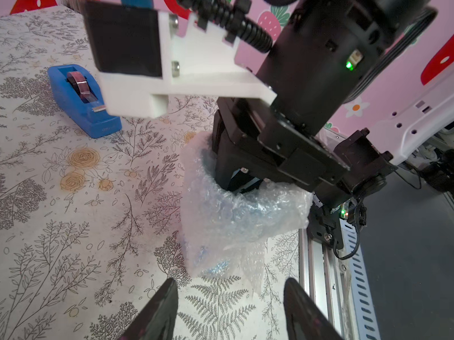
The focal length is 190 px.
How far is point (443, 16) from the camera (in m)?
0.408
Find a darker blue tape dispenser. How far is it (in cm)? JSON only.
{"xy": [75, 88], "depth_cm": 29.0}
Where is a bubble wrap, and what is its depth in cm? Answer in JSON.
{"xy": [229, 222], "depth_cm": 13.6}
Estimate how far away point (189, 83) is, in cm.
9.1
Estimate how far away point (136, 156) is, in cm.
31.3
